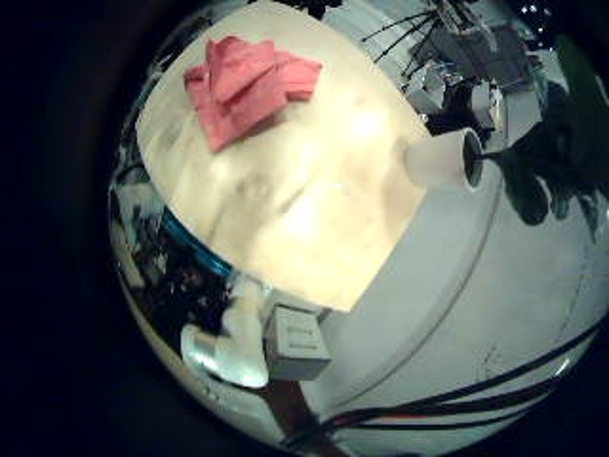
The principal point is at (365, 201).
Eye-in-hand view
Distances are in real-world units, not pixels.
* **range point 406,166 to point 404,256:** 68.1 cm.
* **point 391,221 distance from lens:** 48.4 cm.
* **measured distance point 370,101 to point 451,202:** 80.5 cm.
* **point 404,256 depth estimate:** 92.7 cm.
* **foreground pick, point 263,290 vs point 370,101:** Point 263,290.
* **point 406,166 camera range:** 48.0 cm.
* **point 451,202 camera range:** 86.8 cm.
